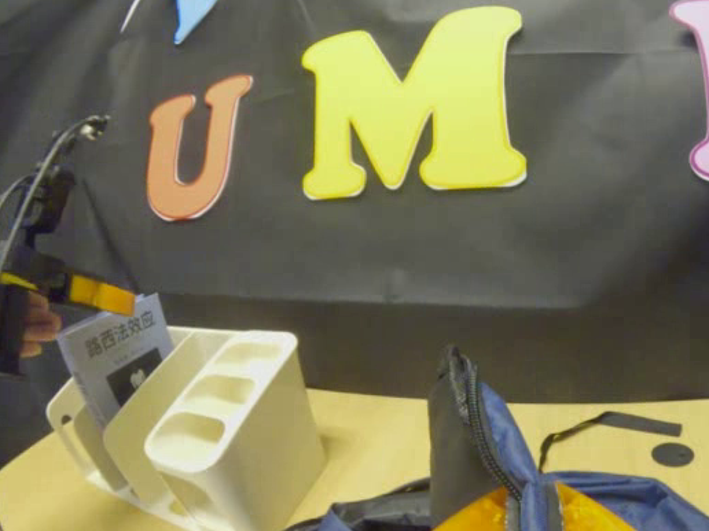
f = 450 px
Which would the camera see as farther away: the dark blue fabric schoolbag at (481, 449) or point (249, 450)?
Point (249, 450).
Range to point (184, 162) in millimeters?
893 millimetres.
depth from camera for point (680, 217)
Give it in millimeters.
433 millimetres.
In this image, is point (397, 395) over 2000 millimetres away from the camera? Return a boolean.
False
